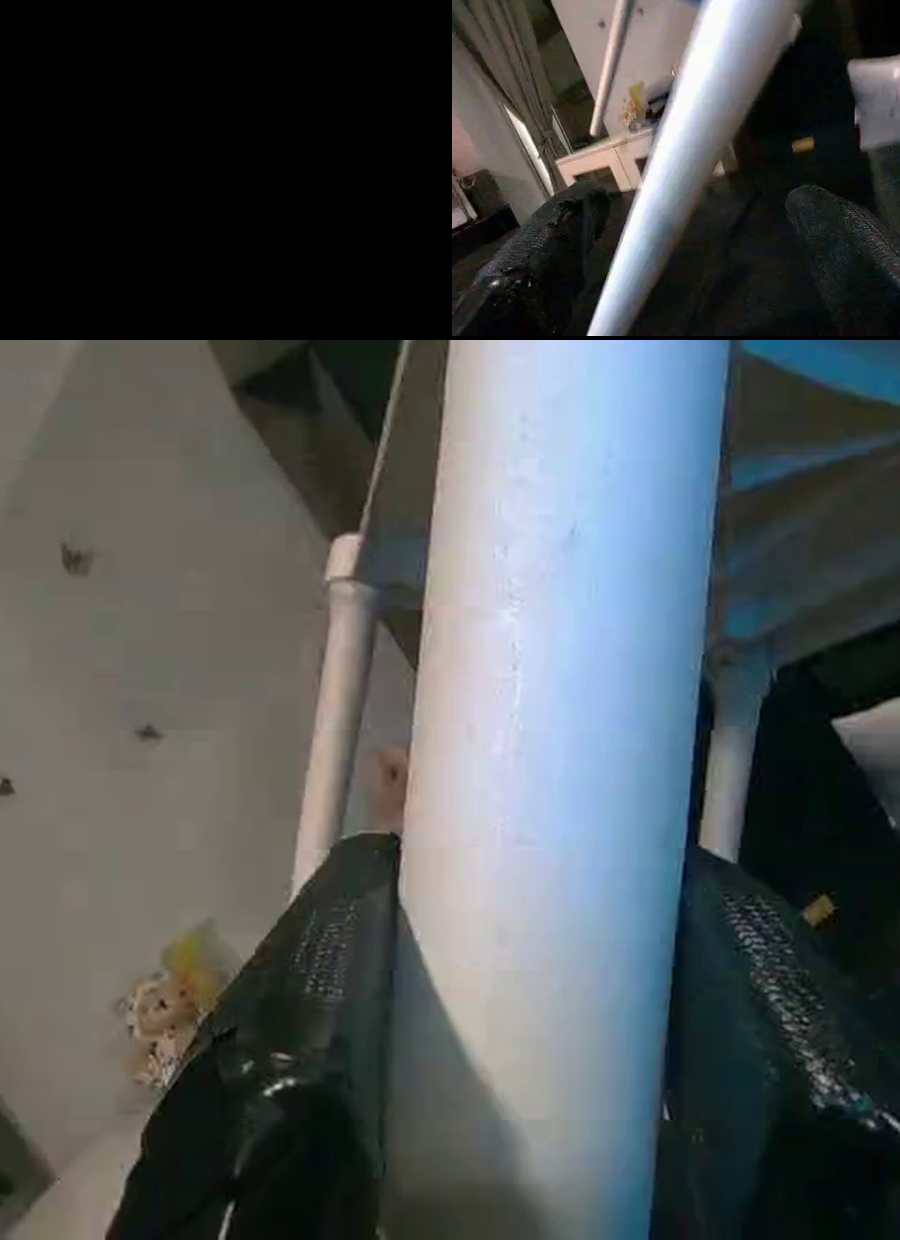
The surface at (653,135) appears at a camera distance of 74.3 centimetres.
